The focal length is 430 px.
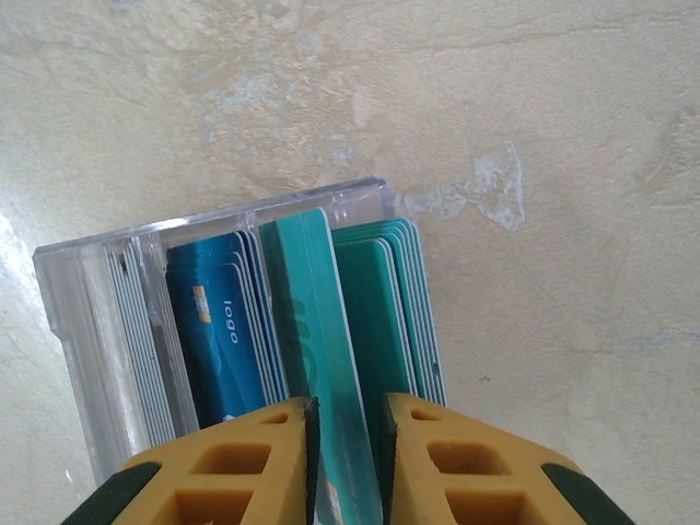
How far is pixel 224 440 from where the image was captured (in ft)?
0.235

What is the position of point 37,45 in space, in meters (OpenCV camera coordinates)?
(-0.116, -0.080, 0.160)

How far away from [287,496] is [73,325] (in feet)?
0.305

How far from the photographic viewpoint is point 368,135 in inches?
6.26

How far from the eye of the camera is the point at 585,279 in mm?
161

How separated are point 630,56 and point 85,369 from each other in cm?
20.8

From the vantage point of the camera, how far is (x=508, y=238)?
6.31 inches

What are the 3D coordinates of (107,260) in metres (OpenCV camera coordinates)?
(-0.063, 0.000, 0.112)

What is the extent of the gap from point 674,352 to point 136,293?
18.8 centimetres

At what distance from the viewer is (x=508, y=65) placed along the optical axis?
15.5 centimetres

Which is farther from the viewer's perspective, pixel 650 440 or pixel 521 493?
pixel 650 440

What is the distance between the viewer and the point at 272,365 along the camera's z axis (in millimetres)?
106

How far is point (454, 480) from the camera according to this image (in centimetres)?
5.9

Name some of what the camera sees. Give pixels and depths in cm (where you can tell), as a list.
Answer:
- teal card [317,317]: 9.4 cm
- clear box [77,295]

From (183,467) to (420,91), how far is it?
14.1 cm

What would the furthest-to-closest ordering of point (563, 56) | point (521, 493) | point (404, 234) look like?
point (563, 56)
point (404, 234)
point (521, 493)

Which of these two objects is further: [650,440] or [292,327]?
[650,440]

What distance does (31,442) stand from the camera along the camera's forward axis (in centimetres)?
17.3
